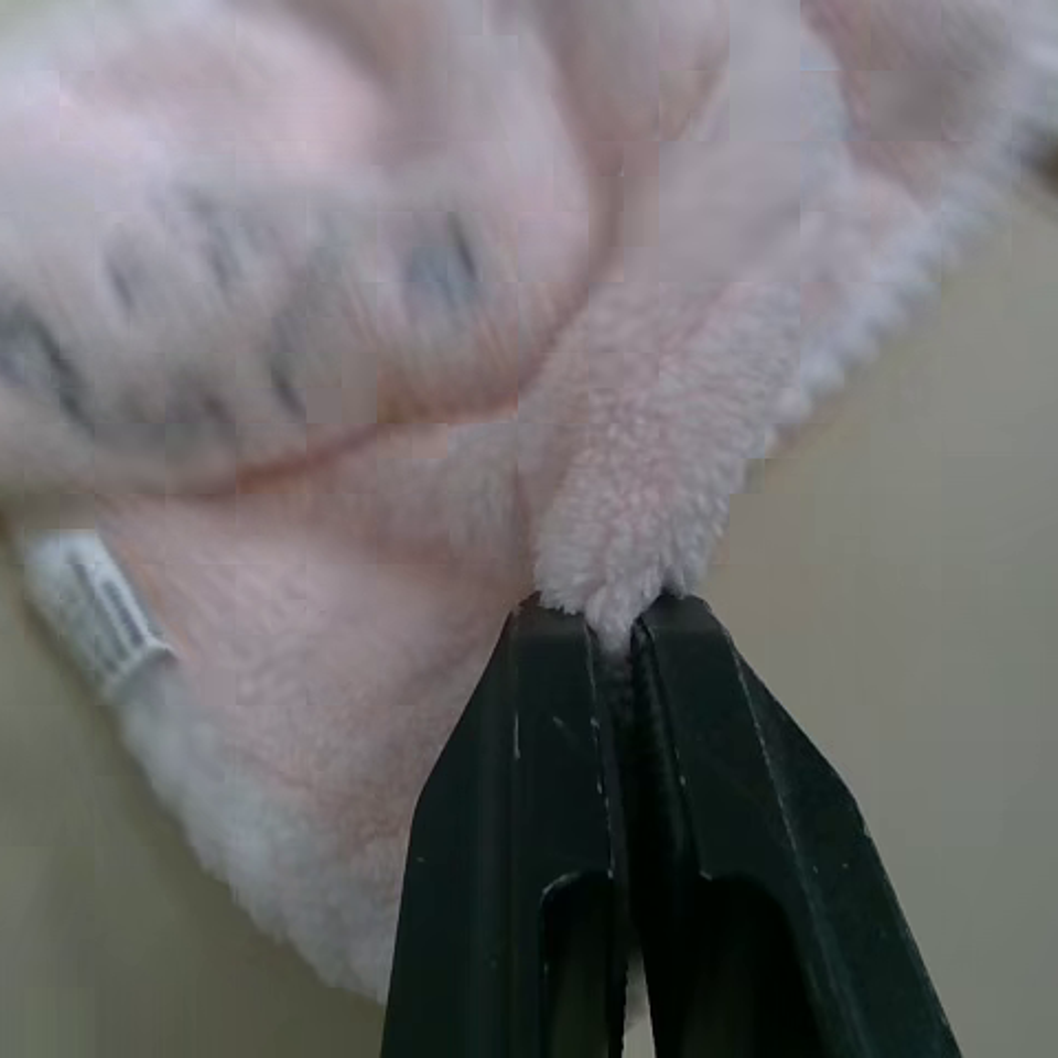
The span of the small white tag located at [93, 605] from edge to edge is 1.2 cm.
